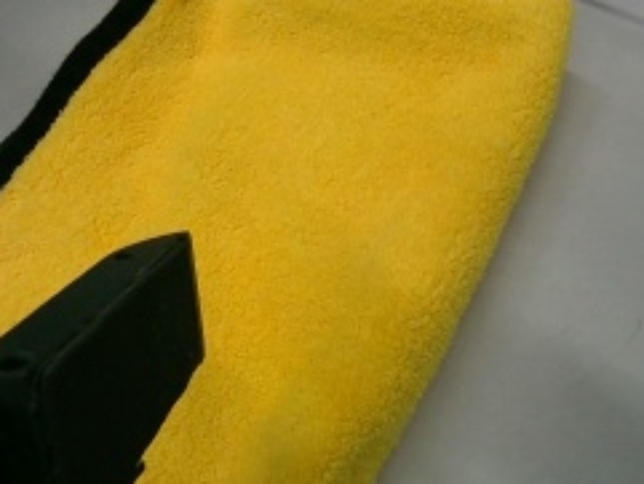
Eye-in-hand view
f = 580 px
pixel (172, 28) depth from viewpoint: 7.6 inches
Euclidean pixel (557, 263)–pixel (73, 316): 4.5 inches
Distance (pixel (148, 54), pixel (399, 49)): 3.2 inches
